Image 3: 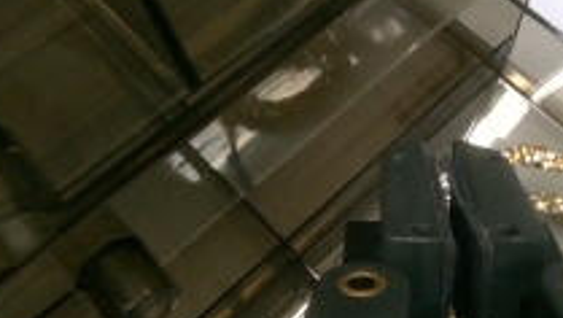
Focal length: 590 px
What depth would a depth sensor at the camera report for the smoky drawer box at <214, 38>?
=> roughly 7.3 cm
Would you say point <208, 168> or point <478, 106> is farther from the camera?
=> point <478, 106>
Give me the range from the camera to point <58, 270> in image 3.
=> roughly 8.1 cm
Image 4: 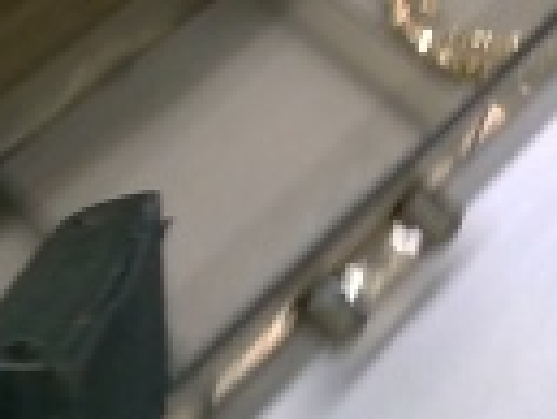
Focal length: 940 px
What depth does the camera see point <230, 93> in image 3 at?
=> roughly 8.2 cm
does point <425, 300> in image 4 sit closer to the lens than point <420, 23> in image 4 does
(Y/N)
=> Y
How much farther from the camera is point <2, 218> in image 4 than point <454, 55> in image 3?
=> 3.5 cm
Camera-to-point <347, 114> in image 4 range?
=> roughly 19.4 cm
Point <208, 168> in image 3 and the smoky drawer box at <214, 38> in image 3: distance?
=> roughly 2.4 cm
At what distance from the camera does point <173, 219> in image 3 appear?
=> roughly 9.3 cm
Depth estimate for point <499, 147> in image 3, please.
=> roughly 14.1 cm
